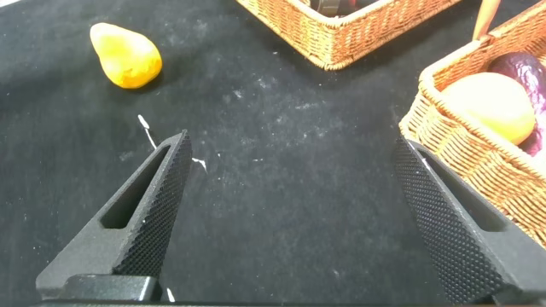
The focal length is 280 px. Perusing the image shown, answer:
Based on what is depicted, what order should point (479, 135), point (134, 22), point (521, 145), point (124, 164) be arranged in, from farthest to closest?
point (134, 22), point (124, 164), point (521, 145), point (479, 135)

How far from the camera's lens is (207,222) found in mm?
262

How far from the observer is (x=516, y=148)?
196mm

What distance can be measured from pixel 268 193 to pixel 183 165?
164mm

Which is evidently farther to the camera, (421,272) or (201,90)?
(201,90)

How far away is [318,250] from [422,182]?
160mm

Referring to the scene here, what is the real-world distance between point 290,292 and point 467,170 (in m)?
0.185

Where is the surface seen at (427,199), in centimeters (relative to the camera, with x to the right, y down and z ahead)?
(5.3, 1.5, 9.3)

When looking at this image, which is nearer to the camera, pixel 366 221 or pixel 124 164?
pixel 366 221

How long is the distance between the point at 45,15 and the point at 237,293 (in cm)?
62.7

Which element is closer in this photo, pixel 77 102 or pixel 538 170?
pixel 538 170

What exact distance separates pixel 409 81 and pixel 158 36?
38.1cm

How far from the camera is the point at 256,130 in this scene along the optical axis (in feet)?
1.040

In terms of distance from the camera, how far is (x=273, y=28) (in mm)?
415

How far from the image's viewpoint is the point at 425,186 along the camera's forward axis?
9.4 centimetres

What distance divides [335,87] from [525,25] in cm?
20.0

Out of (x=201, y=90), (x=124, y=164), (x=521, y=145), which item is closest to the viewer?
(x=521, y=145)

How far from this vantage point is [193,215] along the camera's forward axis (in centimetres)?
26.8

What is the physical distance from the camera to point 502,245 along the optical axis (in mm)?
69

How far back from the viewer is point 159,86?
37.5 cm

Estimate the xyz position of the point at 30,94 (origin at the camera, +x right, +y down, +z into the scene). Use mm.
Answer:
(-345, -89, 393)

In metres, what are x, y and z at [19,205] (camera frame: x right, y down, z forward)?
(-0.269, 0.052, 0.293)

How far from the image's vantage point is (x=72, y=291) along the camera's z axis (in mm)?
63
